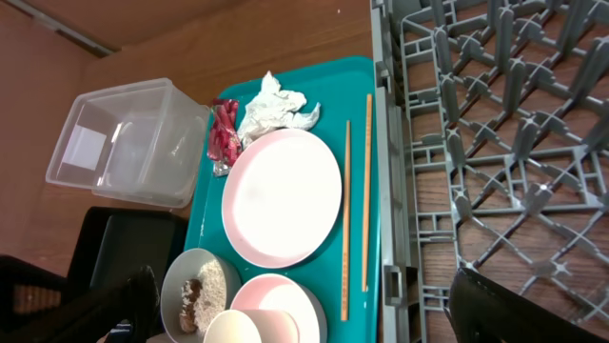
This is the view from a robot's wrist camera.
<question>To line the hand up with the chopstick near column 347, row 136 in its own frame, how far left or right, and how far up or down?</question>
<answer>5.7 centimeters to the right, 5.5 centimeters down.</answer>
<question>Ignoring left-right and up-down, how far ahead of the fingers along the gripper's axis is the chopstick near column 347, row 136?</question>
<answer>~31.0 centimeters.</answer>
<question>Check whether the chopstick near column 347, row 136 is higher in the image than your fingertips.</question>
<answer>Yes.</answer>
